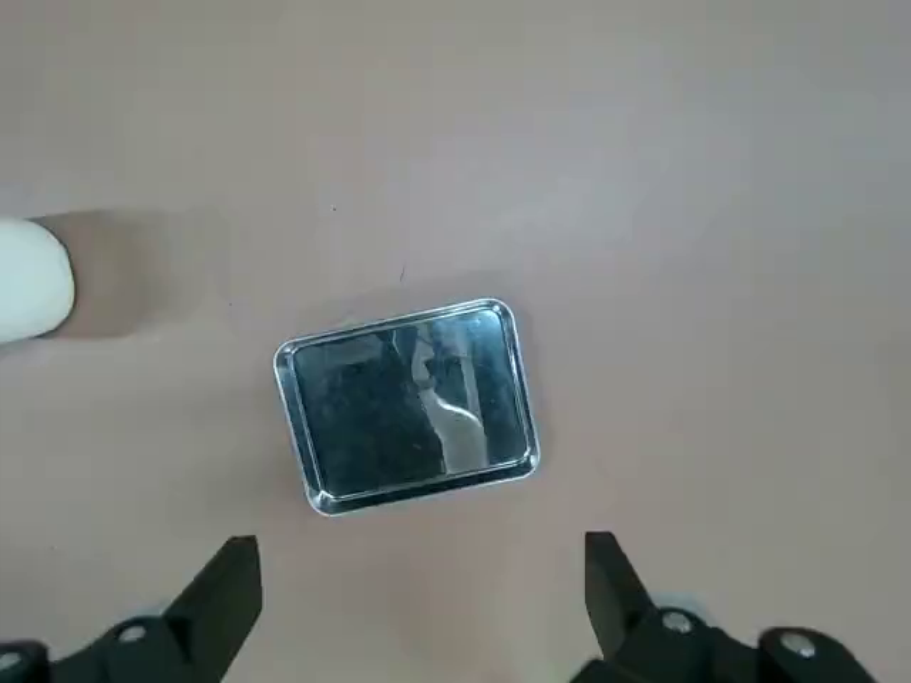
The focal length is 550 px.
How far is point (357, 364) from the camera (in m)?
0.61
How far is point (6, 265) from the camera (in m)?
0.50
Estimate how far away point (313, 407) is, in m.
0.61
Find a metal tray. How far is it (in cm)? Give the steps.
Location: (406, 406)
Endpoints: (291, 430), (525, 383)
Apparent size = √((525 − 291)² + (430 − 383)²) = 239 px
Real size ≈ 26.6 cm
Distance from the camera = focal length × real size ÷ apparent size = 550 × 26.6 ÷ 239 = 61.2 cm
